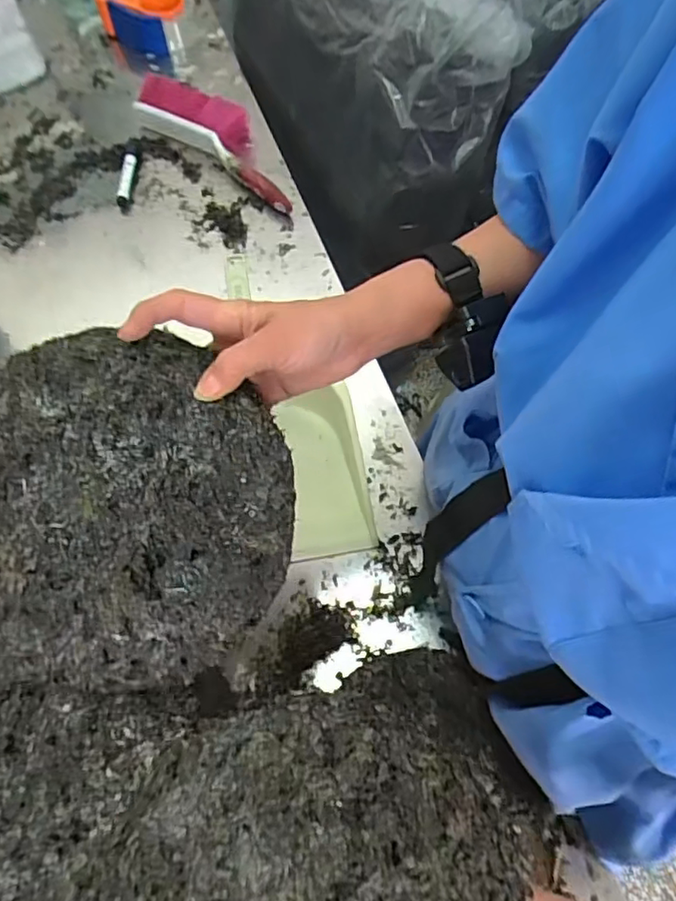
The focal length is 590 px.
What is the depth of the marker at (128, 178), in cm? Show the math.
Edge pixels: (135, 143), (121, 211)
Real size across the view ≈ 10.0 cm
Apparent size = √((135 - 121)² + (211 - 143)²) = 69 px
Distance = focal length · real size / apparent size = 590 · 10.0 / 69 = 85.5 cm
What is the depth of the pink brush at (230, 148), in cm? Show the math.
Edge pixels: (132, 105), (293, 209)
Real size across the view ≈ 27.3 cm
Apparent size = √((293 - 132)² + (209 - 105)²) = 192 px
Distance = focal length · real size / apparent size = 590 · 27.3 / 192 = 83.9 cm
